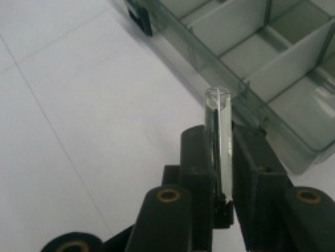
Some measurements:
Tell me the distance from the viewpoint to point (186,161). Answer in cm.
Approximately 8.1 centimetres.

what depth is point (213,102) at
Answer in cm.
Approximately 9.2 centimetres.

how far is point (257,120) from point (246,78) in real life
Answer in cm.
Approximately 2.1 centimetres.

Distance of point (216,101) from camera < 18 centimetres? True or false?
True.

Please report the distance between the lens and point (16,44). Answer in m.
Approximately 0.245 metres.

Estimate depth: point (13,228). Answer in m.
Approximately 0.176 metres.

